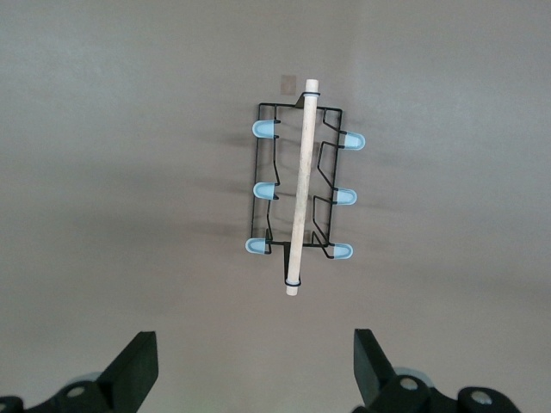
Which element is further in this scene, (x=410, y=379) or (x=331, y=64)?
(x=331, y=64)

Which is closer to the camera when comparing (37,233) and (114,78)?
(114,78)

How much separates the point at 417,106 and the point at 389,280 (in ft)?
0.971

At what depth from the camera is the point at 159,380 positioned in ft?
2.060

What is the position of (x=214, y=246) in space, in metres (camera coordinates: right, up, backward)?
(-0.109, -0.062, -0.573)

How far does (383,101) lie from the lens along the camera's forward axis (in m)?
0.522

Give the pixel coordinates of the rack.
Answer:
(297,194)

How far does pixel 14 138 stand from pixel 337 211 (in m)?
0.540

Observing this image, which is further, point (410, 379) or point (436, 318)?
point (436, 318)

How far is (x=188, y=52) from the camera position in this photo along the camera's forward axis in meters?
0.508

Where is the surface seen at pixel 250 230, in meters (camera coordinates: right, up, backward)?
(-0.048, -0.034, -0.566)

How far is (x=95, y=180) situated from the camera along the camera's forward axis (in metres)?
0.549

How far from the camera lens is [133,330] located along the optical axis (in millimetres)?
606

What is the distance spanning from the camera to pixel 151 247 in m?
0.573

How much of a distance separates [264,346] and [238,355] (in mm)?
52

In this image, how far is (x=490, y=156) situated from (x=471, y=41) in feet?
0.590

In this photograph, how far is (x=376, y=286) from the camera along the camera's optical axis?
58.7cm

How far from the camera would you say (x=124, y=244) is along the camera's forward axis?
0.572 m
